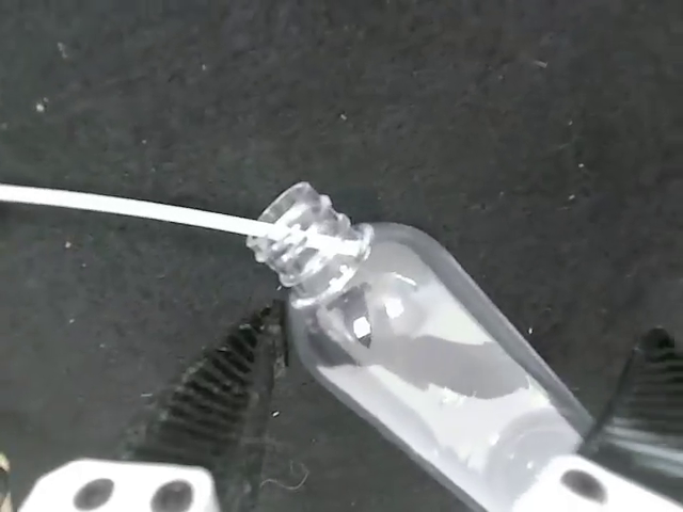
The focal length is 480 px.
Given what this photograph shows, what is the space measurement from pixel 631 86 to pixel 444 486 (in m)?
0.13

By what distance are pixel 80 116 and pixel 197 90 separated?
0.03m

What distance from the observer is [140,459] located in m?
0.08

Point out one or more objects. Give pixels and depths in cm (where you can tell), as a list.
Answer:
- uncapped bottle (447, 356)
- thin dip tube (128, 209): 12.0 cm

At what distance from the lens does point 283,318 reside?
0.12 meters

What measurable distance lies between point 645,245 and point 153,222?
0.13 meters

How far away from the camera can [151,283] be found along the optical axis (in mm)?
128

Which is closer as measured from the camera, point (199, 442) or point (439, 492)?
point (199, 442)

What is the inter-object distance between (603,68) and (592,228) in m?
0.04

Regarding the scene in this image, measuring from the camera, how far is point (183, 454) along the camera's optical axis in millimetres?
82

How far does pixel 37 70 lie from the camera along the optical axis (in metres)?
0.10

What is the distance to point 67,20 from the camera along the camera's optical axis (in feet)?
0.34

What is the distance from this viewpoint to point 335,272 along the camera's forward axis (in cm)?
11.5

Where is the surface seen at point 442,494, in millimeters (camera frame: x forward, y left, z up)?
(169, -37, -85)

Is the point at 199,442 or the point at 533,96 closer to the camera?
the point at 199,442

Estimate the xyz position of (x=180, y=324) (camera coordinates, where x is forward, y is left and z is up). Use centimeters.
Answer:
(13.4, 4.3, -2.0)

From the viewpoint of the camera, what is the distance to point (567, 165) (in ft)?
0.40

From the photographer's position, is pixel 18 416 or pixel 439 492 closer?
pixel 18 416
